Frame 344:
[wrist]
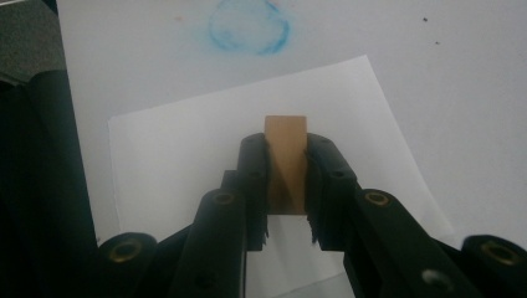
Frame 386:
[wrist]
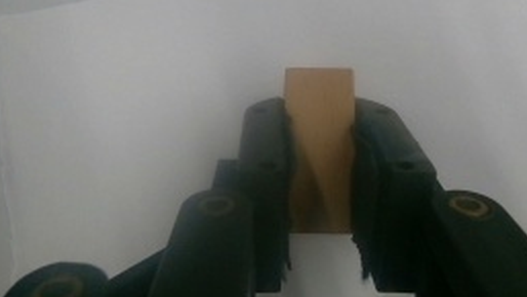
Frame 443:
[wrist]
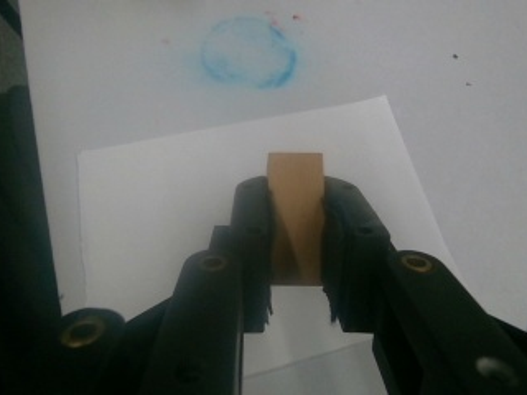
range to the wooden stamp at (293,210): 10.1 centimeters
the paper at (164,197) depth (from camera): 15.4 centimeters
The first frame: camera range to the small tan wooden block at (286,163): 10.0 centimeters
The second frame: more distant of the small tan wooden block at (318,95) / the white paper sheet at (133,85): The white paper sheet
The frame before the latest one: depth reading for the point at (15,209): 11.2 centimeters
